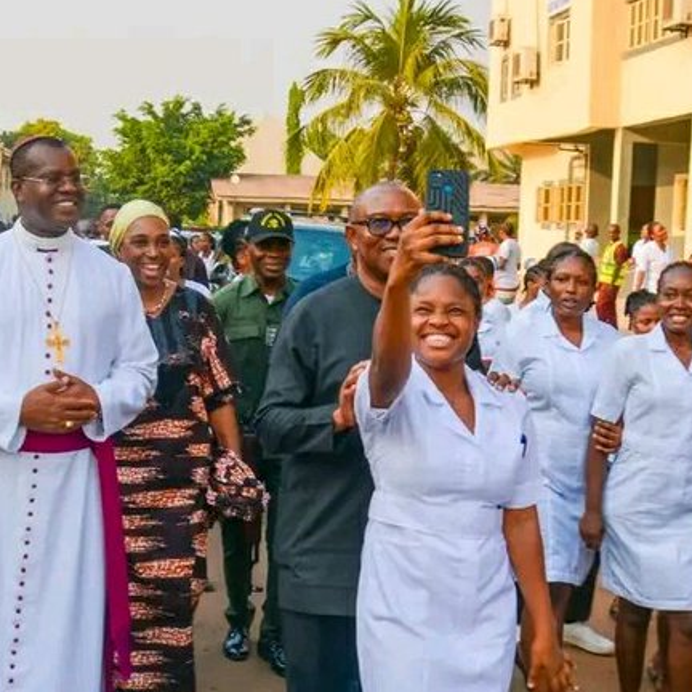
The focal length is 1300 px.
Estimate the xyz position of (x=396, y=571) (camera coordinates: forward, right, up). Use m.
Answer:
(3.13, 0.12, -0.54)

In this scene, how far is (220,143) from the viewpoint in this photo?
5284cm

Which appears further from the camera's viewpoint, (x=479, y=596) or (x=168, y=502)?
(x=168, y=502)

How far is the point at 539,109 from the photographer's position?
2858cm

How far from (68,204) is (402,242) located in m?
1.67

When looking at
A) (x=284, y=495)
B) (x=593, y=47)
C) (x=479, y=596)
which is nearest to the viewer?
(x=479, y=596)

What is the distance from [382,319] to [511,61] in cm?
2817

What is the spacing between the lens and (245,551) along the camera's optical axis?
19.9ft

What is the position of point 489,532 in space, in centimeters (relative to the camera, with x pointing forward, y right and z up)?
(316, 35, -46)

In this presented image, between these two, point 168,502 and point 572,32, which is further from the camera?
point 572,32

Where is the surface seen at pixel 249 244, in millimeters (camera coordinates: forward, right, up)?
(6642, -490, 516)

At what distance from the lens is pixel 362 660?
3.21 meters

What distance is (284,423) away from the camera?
11.6ft

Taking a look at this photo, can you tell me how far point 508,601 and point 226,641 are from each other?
10.2 feet

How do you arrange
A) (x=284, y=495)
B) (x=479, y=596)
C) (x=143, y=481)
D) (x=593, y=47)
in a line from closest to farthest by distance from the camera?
1. (x=479, y=596)
2. (x=284, y=495)
3. (x=143, y=481)
4. (x=593, y=47)

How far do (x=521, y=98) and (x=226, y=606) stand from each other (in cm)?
2432

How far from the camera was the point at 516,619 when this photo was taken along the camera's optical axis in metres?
3.25

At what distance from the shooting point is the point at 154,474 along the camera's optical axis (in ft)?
15.6

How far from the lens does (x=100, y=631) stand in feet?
13.4

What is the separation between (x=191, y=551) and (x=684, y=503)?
1.87m

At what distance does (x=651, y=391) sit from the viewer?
16.1ft

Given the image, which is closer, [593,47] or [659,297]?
[659,297]

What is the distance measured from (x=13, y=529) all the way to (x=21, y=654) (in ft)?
1.26
